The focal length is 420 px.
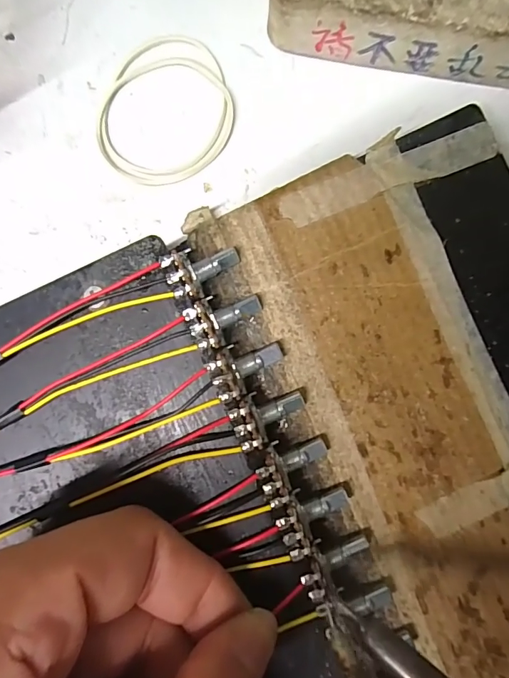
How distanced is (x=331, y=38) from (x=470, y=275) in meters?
0.09

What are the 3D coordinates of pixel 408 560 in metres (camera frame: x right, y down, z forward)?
(0.050, 0.072, 0.135)

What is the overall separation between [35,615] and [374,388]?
0.10m

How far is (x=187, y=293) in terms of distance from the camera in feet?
0.40

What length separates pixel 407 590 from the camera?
0.14 meters

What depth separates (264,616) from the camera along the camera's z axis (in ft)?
0.36

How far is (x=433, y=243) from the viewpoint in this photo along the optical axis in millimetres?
134

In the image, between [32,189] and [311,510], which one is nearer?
[311,510]

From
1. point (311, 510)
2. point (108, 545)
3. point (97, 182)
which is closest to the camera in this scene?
point (108, 545)

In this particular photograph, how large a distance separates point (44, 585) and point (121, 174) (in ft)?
0.42

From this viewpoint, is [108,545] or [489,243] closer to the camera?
[108,545]

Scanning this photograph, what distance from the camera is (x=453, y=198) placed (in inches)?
5.32

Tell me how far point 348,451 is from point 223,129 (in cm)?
11.9

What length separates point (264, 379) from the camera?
0.451 feet

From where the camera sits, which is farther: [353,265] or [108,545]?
[353,265]

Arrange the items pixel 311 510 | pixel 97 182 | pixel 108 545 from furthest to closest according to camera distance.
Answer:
pixel 97 182 → pixel 311 510 → pixel 108 545

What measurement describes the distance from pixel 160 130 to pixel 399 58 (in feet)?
0.28

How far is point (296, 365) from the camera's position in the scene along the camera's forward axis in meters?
0.14

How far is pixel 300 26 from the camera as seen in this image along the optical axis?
5.23 inches

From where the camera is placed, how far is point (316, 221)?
0.444ft

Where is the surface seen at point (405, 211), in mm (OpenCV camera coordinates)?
(49, -41, 135)

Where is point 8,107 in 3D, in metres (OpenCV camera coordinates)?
(-0.090, -0.085, 0.151)

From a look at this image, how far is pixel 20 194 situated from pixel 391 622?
0.641 ft
